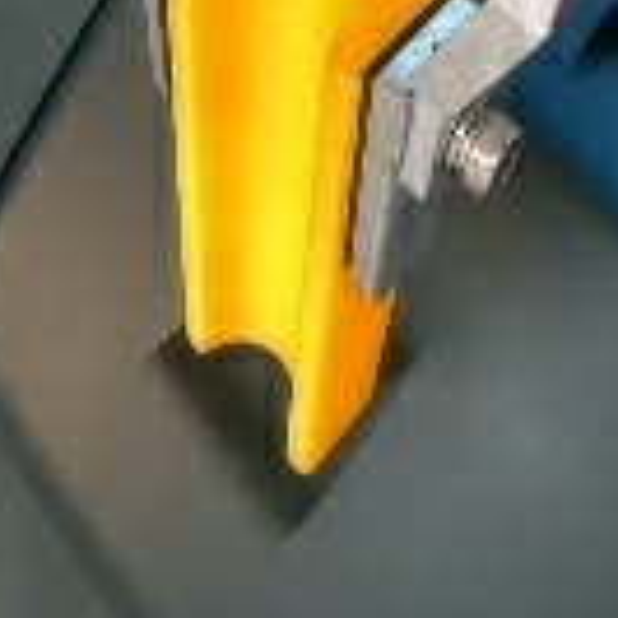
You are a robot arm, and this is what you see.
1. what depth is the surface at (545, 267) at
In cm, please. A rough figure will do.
roughly 42 centimeters
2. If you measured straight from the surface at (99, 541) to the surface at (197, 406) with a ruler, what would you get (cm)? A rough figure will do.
roughly 12 centimeters
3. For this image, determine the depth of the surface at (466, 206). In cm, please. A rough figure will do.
roughly 43 centimeters
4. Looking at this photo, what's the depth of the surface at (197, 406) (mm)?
roughly 438 millimeters
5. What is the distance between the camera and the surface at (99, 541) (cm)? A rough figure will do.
roughly 50 centimeters
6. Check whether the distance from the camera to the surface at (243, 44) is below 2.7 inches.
nope
